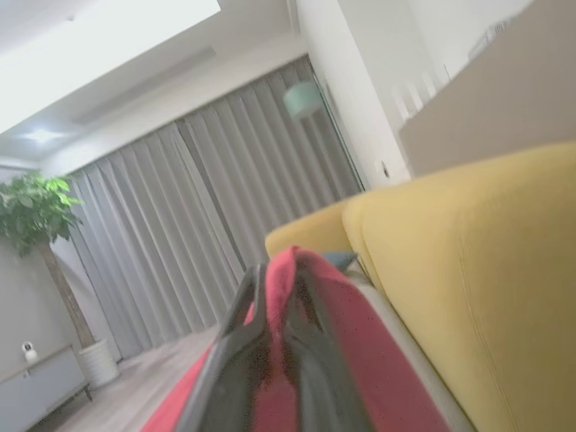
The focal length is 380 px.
> How far off is the potted tree seen at (x=31, y=214) from whoever took this picture?
About 3.22 meters
> is pixel (x=415, y=302) further away than 0.5 meters from cam
Return a boolean.
True
> Looking at this photo, what's the depth of pixel (x=223, y=94)?
About 3.93 meters
> distance pixel (x=58, y=198) and pixel (x=438, y=149)
About 3.27 meters
> From where the camera stands, is pixel (x=360, y=25) or pixel (x=317, y=98) closer?
Pixel (x=360, y=25)
> Measure how far the potted tree seen at (x=31, y=214) and pixel (x=360, y=25) are from each other.
About 3.03 meters
